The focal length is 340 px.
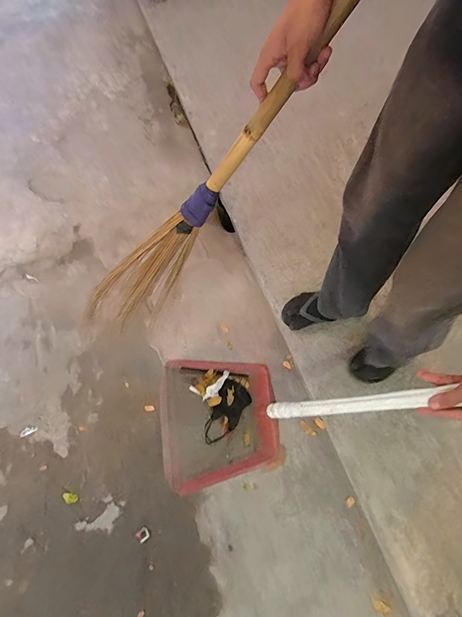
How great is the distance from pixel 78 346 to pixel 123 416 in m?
0.291

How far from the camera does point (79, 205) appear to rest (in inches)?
52.53

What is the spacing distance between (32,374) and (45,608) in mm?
643

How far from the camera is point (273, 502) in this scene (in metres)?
0.988

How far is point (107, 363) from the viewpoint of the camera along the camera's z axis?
3.705ft

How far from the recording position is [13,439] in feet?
3.451

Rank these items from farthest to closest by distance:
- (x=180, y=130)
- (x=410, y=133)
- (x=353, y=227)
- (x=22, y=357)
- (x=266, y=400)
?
(x=180, y=130)
(x=22, y=357)
(x=266, y=400)
(x=353, y=227)
(x=410, y=133)

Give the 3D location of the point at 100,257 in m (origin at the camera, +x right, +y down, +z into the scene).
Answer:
(-0.486, -0.188, 1.278)

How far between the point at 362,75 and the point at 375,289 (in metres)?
1.040

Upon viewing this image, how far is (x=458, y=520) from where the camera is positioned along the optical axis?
3.003 ft

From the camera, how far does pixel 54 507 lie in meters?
0.997

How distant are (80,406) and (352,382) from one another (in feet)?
2.787

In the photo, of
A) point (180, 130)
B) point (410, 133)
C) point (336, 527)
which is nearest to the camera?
point (410, 133)

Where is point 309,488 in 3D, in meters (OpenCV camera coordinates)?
(0.228, 0.522, 1.000)

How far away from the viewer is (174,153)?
1435 millimetres

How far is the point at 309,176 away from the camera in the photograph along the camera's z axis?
1329 millimetres

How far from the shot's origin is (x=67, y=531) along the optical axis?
0.978 metres

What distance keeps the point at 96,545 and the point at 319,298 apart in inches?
37.99

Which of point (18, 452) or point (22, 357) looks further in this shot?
point (22, 357)

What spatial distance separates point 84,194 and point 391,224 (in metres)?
1.140

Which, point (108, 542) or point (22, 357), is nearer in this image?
point (108, 542)

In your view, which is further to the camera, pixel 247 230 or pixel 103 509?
pixel 247 230

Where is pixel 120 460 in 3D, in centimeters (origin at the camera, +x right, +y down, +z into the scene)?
(-33.5, 46.0, 104.3)
